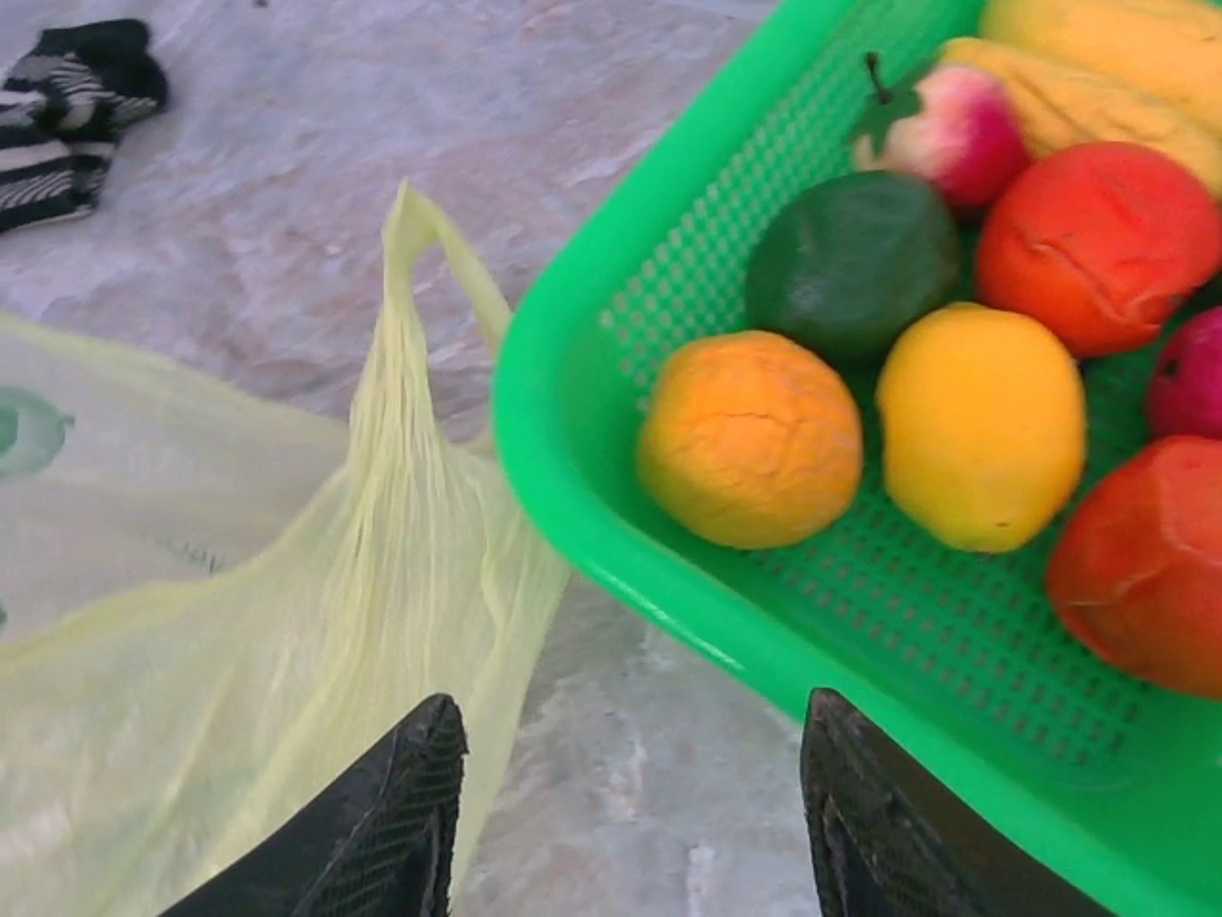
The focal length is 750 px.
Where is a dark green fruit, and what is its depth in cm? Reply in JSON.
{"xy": [860, 256], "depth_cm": 24.9}
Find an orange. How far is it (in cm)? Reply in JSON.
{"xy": [749, 447], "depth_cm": 22.0}
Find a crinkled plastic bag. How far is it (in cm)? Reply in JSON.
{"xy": [256, 602], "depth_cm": 26.8}
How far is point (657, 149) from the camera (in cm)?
23.3
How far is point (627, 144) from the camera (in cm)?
36.6
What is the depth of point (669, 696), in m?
0.263
